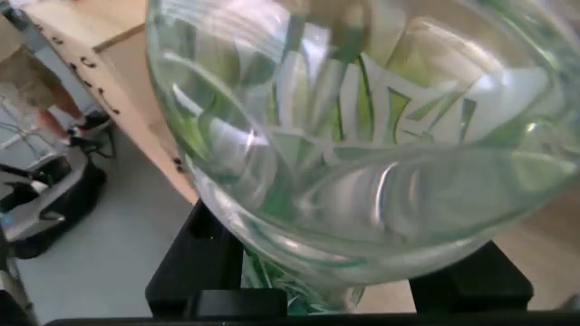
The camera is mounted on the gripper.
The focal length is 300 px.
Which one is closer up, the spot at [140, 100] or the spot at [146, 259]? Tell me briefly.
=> The spot at [140, 100] is in front.
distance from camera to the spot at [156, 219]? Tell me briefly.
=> The depth is 1.72 metres.
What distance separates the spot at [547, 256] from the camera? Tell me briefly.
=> Roughly 0.44 metres from the viewpoint.
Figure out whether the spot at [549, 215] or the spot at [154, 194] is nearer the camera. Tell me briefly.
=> The spot at [549, 215].
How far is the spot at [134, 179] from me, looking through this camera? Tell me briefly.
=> That's 2.01 metres.
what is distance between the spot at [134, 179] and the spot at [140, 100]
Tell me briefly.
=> About 1.30 metres apart.
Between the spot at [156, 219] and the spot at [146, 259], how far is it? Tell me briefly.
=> Around 0.25 metres.
